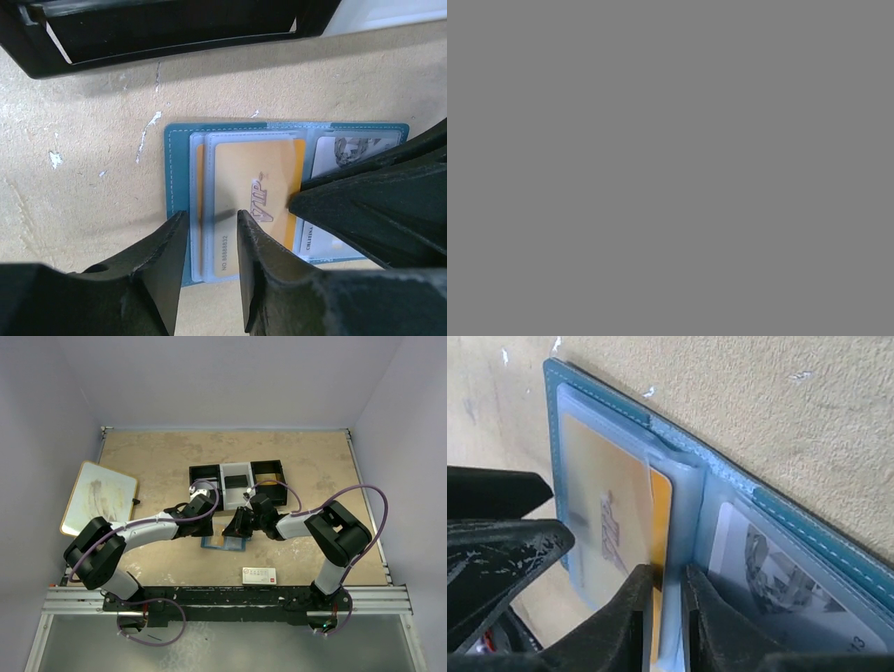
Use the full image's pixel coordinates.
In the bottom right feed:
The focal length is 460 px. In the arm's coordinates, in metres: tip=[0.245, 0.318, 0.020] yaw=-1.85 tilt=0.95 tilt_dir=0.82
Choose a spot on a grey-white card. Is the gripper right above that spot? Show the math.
Grey-white card: at (780, 576)
Where the gripper would land: (666, 572)
Error right in the image ≈ 0.041 m
Error up in the image ≈ 0.020 m
Image right, in the arm's axes = (cos(yaw), sin(yaw)) = (cos(-1.85), sin(-1.85)) = (-0.276, -0.961)
Image up, in the arm's axes = (-sin(yaw), cos(yaw)) = (0.961, -0.276)
Move = error right · image right + error up · image up = 0.041 · (-0.276, -0.961) + 0.020 · (0.961, -0.276) = (0.008, -0.045) m
Target = tip + move = (0.245, 0.318) + (0.008, -0.045) = (0.253, 0.273) m
Distance to move = √(0.008² + (-0.045)²) = 0.046 m
Lined up (within 0.02 m)? 0.046 ≥ 0.02, so no
